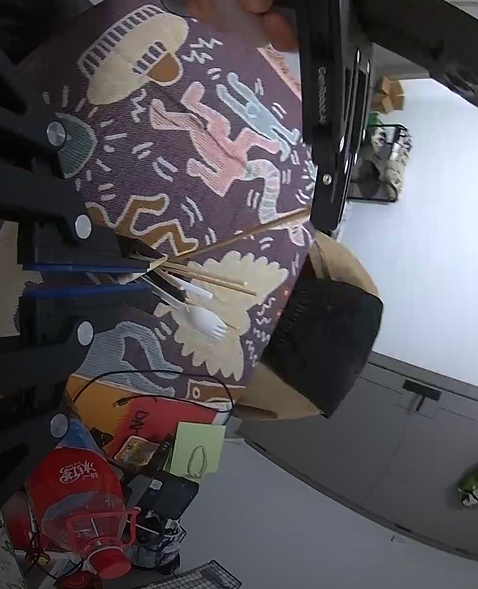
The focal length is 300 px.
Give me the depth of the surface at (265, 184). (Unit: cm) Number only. 54.8
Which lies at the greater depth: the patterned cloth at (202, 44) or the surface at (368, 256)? surface at (368, 256)
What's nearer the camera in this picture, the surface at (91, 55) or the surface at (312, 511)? surface at (91, 55)
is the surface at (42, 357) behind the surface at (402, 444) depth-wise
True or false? False.
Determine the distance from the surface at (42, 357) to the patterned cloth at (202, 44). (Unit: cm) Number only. 53.3
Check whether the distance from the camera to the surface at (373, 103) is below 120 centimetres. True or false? False.
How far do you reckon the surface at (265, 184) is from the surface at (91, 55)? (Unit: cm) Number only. 38.6
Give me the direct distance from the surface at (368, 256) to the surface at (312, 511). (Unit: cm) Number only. 155.1
